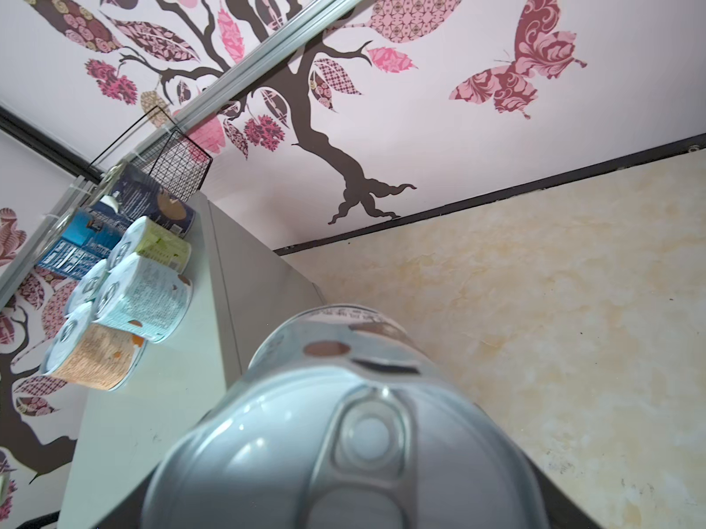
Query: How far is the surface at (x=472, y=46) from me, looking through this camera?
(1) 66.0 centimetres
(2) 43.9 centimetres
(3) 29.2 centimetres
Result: (2) 43.9 centimetres
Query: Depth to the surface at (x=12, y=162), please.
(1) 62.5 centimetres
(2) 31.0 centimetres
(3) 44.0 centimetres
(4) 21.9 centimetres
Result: (1) 62.5 centimetres
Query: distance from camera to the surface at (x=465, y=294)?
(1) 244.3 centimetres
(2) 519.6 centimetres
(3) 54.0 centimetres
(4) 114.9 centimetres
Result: (3) 54.0 centimetres
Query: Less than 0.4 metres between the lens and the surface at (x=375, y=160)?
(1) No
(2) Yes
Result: (1) No
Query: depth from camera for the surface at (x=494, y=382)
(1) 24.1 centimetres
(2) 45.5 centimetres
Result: (2) 45.5 centimetres
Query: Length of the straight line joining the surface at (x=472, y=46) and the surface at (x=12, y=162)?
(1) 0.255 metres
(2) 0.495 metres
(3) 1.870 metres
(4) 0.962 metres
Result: (4) 0.962 metres
